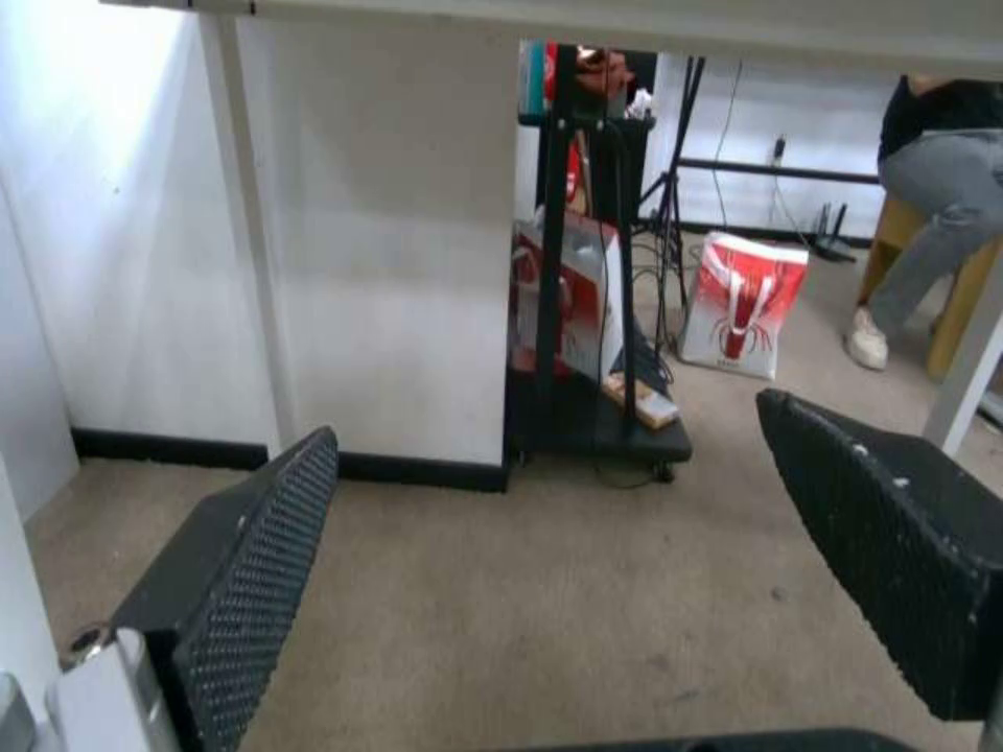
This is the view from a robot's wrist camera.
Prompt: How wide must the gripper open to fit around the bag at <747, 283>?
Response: 10.5 in or so.

